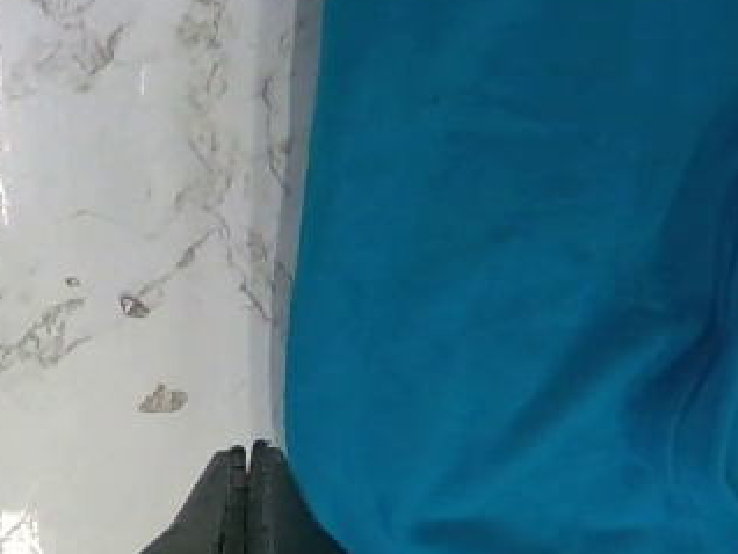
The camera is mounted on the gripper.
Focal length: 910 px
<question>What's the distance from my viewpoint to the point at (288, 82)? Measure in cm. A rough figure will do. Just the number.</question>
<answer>18</answer>
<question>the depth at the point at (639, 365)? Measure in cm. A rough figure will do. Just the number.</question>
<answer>22</answer>
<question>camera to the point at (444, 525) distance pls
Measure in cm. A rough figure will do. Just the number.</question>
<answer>23</answer>
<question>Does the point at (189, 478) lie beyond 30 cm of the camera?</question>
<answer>No.</answer>
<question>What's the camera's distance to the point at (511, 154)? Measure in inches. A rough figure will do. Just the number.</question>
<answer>8</answer>
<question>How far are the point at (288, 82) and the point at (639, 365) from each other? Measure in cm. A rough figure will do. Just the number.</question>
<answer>10</answer>
